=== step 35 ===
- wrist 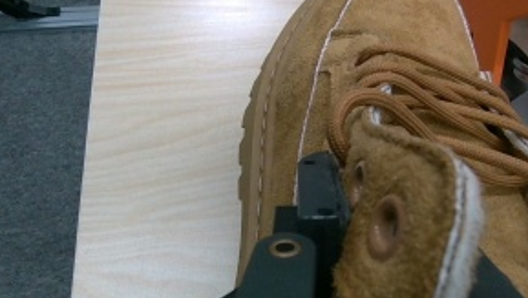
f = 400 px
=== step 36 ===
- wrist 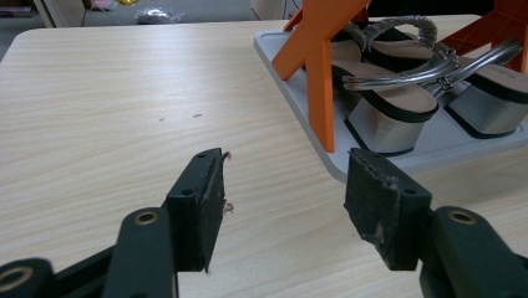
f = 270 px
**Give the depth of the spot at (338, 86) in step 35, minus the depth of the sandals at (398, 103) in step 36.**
-5.3 cm.

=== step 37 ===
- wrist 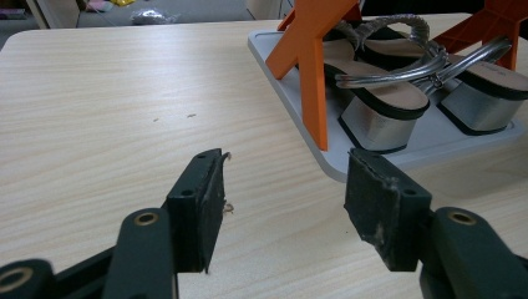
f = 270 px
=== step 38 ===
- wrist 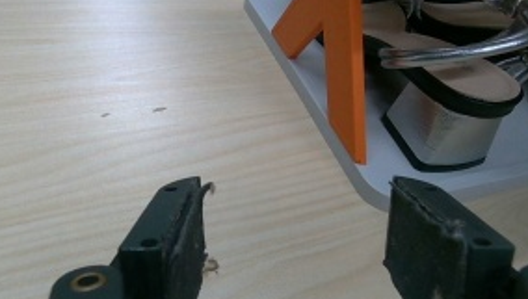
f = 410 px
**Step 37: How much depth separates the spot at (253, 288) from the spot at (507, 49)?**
9.2 cm.

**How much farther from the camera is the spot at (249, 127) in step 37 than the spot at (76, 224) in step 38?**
6.6 cm.

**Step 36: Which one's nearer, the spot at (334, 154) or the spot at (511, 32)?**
The spot at (334, 154).

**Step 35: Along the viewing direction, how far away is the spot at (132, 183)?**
28.1 cm.

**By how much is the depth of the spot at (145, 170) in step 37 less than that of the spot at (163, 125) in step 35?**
9.0 cm.

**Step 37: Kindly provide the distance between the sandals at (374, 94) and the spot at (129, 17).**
197.8 cm.

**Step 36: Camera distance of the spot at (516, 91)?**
23.0 cm.

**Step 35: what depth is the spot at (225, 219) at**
26.8 cm.

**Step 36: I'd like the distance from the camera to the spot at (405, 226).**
7.3 cm.

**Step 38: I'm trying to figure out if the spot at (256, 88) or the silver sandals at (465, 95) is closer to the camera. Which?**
The silver sandals at (465, 95).

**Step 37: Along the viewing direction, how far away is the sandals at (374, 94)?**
21.2 cm.

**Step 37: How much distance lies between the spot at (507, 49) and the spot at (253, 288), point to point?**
31.5 cm.

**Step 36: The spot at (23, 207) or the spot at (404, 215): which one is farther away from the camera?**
The spot at (23, 207).

